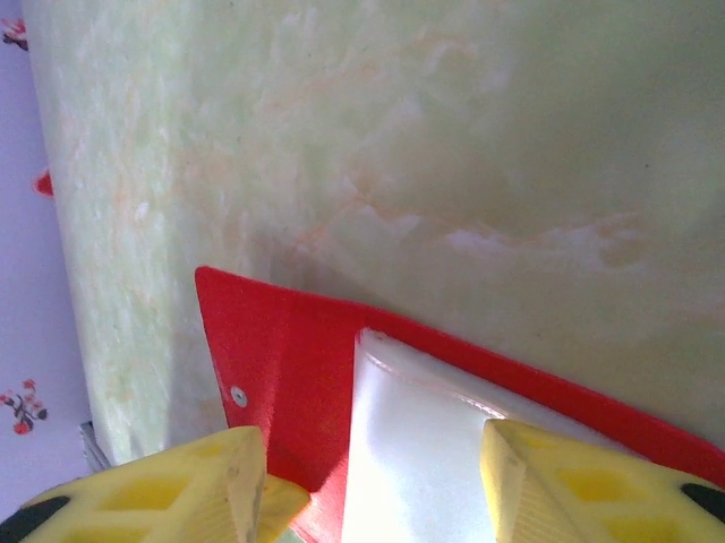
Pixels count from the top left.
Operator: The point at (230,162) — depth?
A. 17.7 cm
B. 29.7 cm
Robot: A.
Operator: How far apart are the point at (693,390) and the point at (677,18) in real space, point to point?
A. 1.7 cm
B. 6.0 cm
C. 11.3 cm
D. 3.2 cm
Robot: B.
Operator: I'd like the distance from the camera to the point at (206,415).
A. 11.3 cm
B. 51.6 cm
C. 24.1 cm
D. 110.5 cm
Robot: C.
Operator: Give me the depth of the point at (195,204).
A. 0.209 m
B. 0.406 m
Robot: A.
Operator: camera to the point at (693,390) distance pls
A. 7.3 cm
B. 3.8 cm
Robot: A.
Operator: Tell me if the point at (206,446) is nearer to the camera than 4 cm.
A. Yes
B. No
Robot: B.
